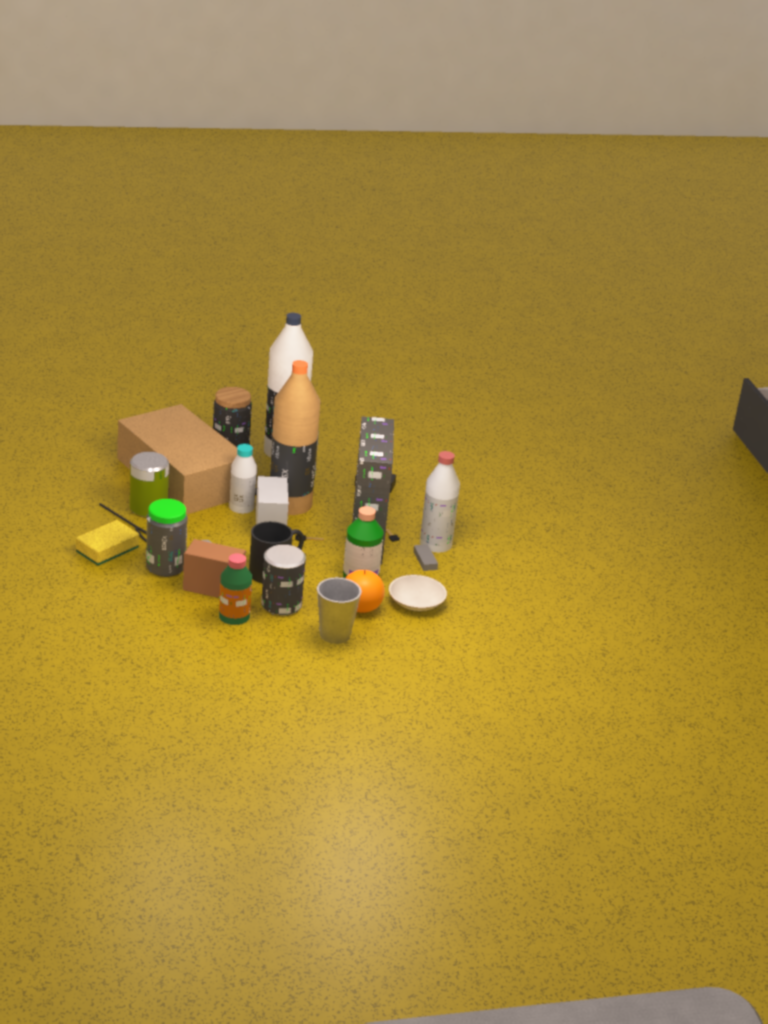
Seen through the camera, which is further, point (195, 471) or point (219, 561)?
point (195, 471)

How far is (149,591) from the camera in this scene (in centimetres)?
311.4

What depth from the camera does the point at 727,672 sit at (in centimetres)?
305.6

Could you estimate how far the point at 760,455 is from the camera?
372.5 centimetres

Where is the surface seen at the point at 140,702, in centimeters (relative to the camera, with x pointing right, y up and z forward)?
(-40.3, -31.5, 283.4)

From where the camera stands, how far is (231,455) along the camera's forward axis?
11.104 feet

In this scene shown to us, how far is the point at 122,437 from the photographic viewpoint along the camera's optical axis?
3.472m

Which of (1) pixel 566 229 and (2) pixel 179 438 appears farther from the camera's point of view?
(1) pixel 566 229

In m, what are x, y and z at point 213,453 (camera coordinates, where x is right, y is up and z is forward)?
(-0.337, 0.116, 3.385)

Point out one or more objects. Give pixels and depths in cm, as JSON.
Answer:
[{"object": "box", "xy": [184, 452], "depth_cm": 337.8}, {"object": "block", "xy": [206, 566], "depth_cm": 308.7}]

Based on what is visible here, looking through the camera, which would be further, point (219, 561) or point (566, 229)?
point (566, 229)

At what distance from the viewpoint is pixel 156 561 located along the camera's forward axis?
313.8cm

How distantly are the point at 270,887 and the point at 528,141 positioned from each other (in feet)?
11.534

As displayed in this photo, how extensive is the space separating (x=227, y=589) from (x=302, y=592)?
5.88 inches

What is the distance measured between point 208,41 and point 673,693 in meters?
2.985

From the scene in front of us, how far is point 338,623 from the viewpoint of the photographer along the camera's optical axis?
299.6cm

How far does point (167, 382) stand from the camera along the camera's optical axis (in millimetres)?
3827

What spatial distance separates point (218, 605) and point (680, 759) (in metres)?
0.866
